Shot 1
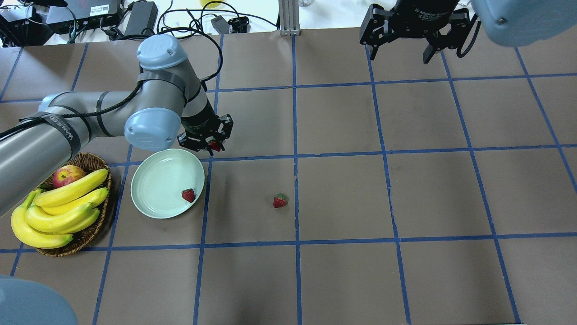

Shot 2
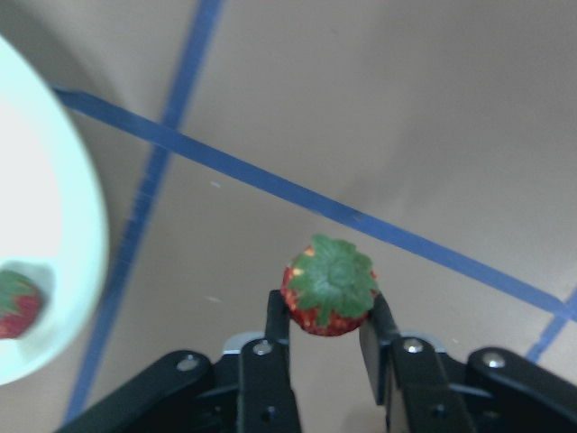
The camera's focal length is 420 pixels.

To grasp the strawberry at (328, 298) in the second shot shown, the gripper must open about 3 cm.
